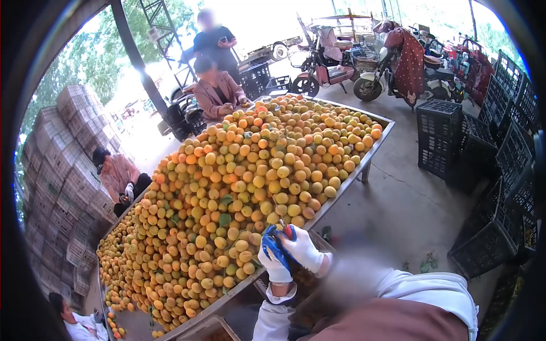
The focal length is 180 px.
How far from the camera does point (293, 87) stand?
6.742 ft

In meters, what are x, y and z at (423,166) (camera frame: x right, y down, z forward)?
(1.086, -0.058, 0.996)

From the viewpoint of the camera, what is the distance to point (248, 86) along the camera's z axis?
94.52 inches

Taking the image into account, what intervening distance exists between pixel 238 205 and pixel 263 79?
2.40 metres

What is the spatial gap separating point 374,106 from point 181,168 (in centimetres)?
205.4

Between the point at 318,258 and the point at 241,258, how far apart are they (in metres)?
0.26

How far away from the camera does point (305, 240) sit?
405 mm

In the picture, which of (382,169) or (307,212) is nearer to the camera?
(307,212)

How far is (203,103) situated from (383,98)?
2.02 meters

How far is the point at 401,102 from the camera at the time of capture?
61.34 inches

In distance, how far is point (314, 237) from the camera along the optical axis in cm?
74.3

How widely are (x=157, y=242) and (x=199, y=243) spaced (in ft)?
0.79

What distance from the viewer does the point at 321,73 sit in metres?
1.88

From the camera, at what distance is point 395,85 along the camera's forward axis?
4.394ft

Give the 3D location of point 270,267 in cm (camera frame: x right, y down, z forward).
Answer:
(-2.5, 22.7, 38.1)

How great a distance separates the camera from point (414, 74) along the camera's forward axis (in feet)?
3.20

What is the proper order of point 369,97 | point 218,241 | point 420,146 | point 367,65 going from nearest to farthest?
point 218,241
point 420,146
point 367,65
point 369,97

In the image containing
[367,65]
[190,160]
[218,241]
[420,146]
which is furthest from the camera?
[367,65]

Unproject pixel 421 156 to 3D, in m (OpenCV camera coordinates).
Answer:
(1.046, -0.132, 0.982)

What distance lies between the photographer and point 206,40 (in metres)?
1.55

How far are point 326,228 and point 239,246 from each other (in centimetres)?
63.8

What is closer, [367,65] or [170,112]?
[367,65]

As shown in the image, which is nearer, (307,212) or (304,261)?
(304,261)
